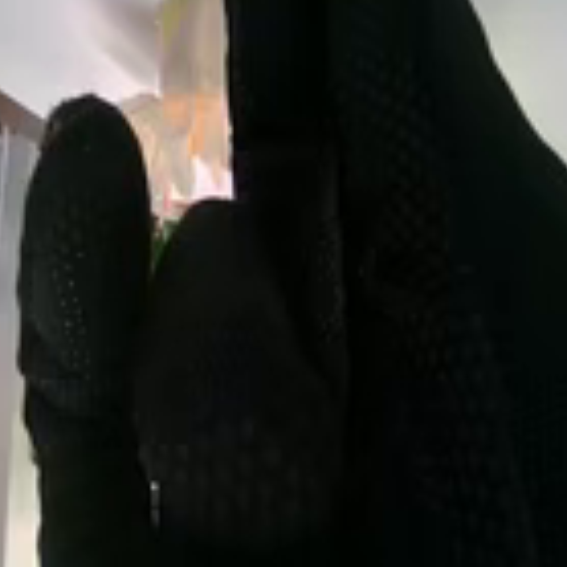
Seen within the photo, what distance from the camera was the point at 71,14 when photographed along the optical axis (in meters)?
0.152

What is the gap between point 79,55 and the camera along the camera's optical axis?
17.4 centimetres

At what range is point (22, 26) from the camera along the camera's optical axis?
159mm

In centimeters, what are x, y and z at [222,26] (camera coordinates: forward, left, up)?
(13.6, 1.8, 4.3)

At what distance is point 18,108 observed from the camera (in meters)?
0.215

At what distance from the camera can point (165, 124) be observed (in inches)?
5.49

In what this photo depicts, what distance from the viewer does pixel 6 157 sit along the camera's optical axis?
255.2 cm

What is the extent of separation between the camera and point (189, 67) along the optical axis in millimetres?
137

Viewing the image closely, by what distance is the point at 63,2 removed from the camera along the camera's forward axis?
0.147m

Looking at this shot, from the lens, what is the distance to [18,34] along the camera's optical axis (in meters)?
0.164
